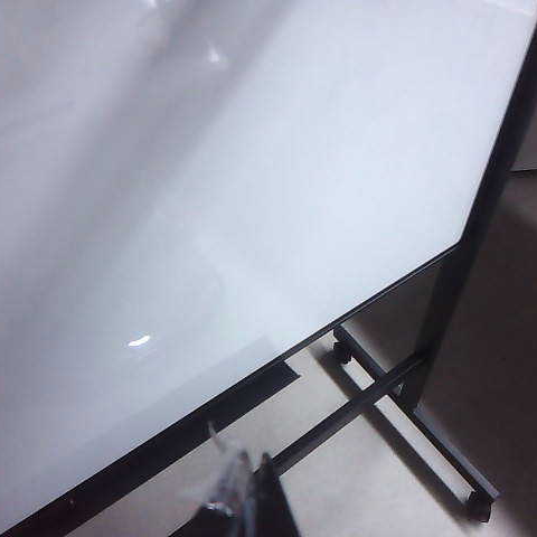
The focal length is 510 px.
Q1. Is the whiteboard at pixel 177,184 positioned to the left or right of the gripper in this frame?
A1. Left

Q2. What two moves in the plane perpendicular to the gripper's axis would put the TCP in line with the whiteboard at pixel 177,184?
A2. Left by 3.1 inches, then down by 1.5 inches

